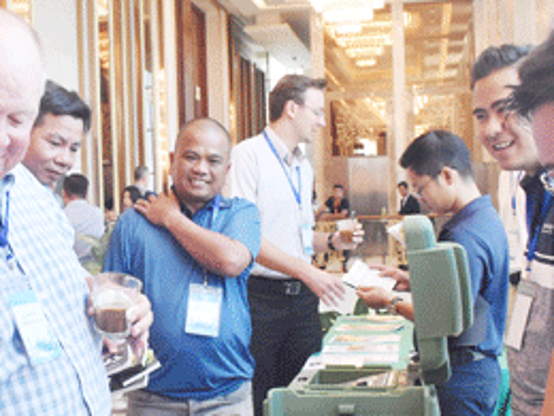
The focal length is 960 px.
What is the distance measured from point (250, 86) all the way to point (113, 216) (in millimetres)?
10485

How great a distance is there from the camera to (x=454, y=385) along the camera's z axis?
310 centimetres

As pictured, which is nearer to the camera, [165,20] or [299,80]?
[299,80]

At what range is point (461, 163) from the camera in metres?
3.56

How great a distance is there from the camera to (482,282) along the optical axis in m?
3.22

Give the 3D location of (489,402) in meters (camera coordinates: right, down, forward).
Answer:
(0.69, 0.64, 3.20)

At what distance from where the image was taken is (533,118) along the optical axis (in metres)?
1.34

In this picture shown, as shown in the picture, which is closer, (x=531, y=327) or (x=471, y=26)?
(x=531, y=327)

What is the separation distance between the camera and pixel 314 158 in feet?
57.0

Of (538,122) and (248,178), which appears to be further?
(248,178)

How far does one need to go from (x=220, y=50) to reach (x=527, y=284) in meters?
13.7

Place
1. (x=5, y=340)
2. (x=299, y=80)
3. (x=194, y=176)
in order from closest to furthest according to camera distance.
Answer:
(x=5, y=340)
(x=194, y=176)
(x=299, y=80)

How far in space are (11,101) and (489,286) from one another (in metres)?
1.98

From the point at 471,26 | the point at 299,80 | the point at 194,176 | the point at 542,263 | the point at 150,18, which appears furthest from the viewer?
the point at 471,26

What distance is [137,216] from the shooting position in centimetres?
306

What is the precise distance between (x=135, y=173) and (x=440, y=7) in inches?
311

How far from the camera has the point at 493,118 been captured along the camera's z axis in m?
2.76

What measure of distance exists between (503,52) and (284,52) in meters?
18.9

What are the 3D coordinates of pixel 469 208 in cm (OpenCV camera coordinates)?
(64, 0, 331)

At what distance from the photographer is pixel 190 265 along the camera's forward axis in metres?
3.03

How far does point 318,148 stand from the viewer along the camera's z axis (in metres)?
17.5

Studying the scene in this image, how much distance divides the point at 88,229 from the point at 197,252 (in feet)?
15.1

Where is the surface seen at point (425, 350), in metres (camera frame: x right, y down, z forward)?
(0.44, 0.43, 2.89)
